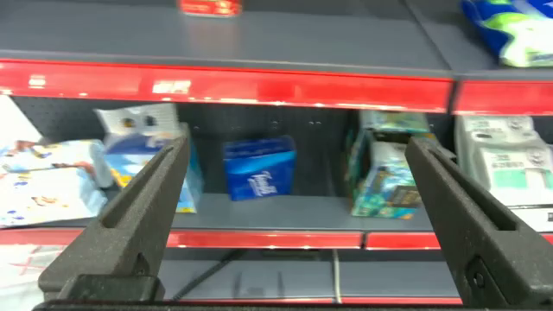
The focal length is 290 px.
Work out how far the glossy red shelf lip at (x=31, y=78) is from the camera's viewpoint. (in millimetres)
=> 320
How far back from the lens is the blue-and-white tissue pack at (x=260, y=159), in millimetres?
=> 588
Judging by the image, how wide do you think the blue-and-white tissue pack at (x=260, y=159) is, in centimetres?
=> 15
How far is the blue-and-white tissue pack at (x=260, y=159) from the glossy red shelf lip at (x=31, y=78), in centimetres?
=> 37
